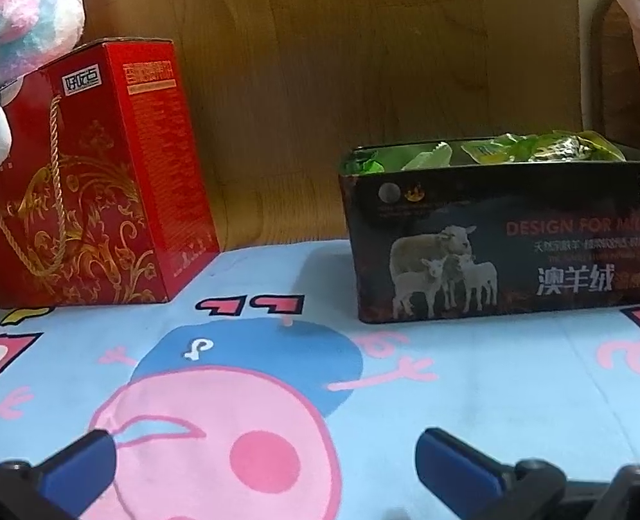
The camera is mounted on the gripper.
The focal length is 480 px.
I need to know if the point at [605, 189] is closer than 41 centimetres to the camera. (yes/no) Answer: yes
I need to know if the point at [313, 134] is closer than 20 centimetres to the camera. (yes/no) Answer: no
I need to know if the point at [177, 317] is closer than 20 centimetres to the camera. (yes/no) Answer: no
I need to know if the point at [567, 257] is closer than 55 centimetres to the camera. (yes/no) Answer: yes
